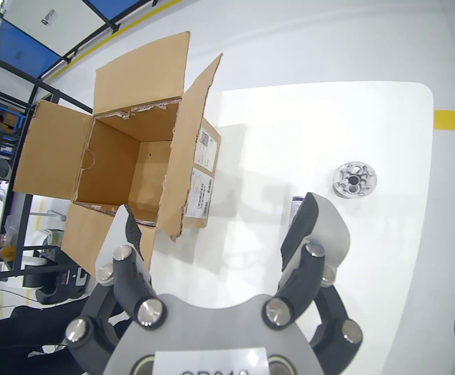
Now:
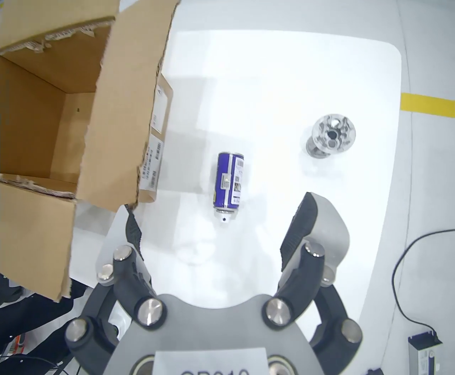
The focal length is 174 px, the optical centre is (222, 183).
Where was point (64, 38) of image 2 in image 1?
[145, 110]
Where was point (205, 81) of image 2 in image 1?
[246, 127]
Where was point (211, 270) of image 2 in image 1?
[253, 293]
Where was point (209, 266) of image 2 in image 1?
[252, 289]
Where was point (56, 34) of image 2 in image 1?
[139, 107]
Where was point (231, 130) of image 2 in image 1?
[269, 167]
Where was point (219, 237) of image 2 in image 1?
[260, 263]
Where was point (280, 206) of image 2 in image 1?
hidden
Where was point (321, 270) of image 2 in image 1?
on the gripper
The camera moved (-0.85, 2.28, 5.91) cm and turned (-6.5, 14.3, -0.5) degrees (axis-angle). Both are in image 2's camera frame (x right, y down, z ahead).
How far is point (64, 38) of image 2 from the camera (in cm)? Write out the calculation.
Same point in image 1: (145, 110)
Lens distortion: too large to triangulate
Depth ~ 22.8 cm
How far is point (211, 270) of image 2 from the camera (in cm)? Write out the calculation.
Same point in image 1: (253, 293)
Lens distortion: small
Corrected for the turn = (253, 293) rotated by (6.5, -14.3, 0.5) degrees = (208, 266)
Shift in y = 266 - 270 = -4 px, too small to triangulate
Depth ~ 31.0 cm
